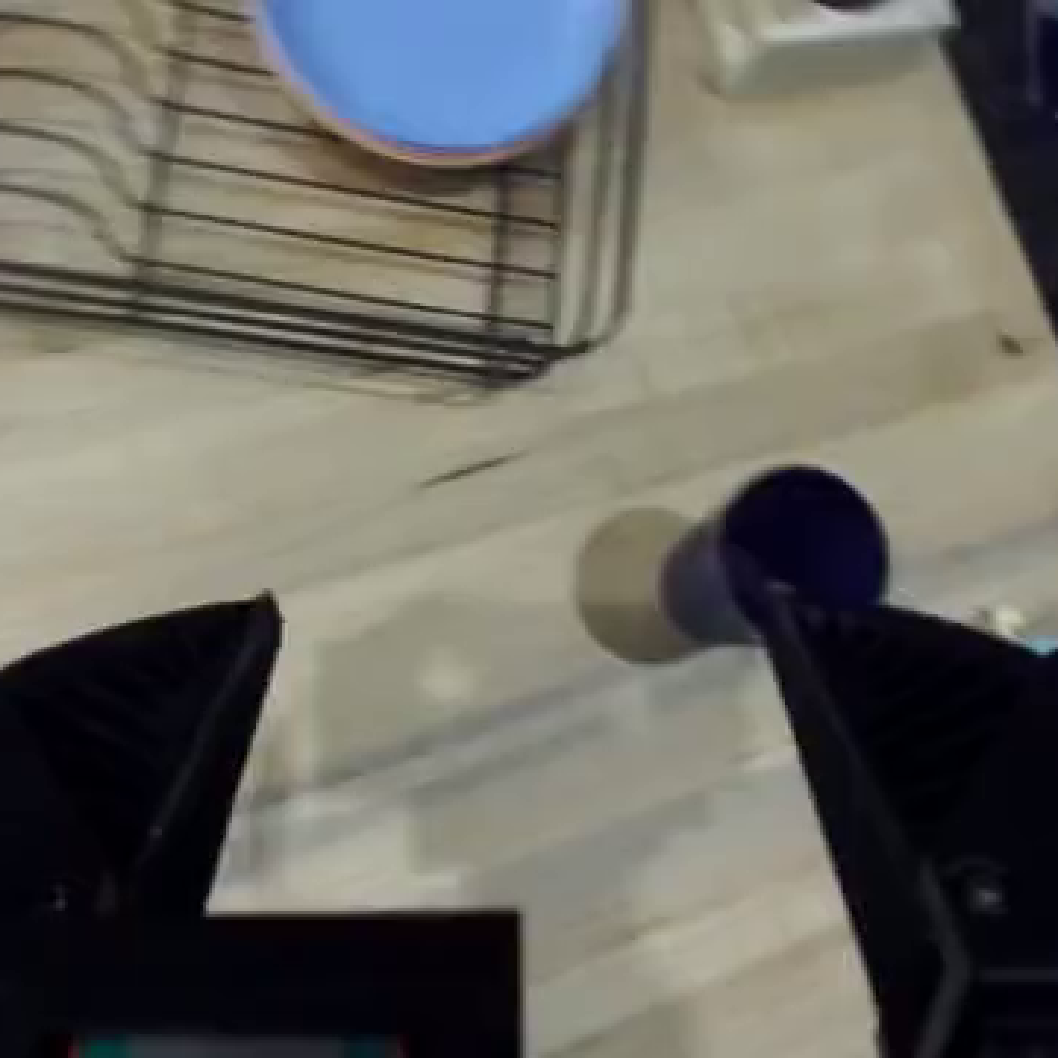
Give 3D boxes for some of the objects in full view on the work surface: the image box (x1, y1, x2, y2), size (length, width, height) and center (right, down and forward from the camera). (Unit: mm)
- dark blue cup: [661, 467, 888, 644]; [81, 64, 107]; [98, 15, 483] mm

